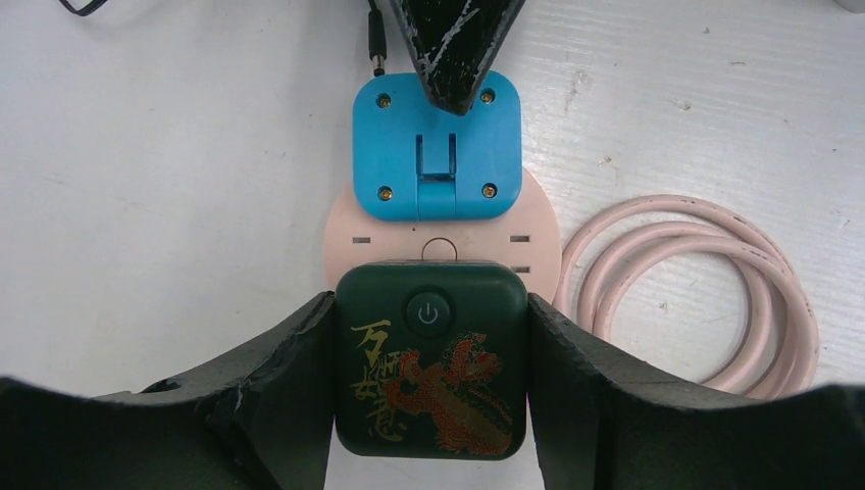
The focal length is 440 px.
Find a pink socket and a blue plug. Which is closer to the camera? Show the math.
Pink socket: pixel (341, 240), depth: about 19.3 cm
Blue plug: pixel (437, 143), depth: about 16.9 cm
Depths: 16.9 < 19.3
Closer to the camera: blue plug
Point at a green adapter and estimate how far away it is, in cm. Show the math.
Pixel: (430, 388)
Opposite edges: (431, 262), (431, 457)
Apparent size = 457 - 262 = 195 px
Actual size: about 5.5 cm
Distance from the camera = focal length * actual size / apparent size = 440 * 5.5 / 195 = 12.4 cm
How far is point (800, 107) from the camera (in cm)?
19.3
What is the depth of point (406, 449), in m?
0.122
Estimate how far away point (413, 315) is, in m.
0.123
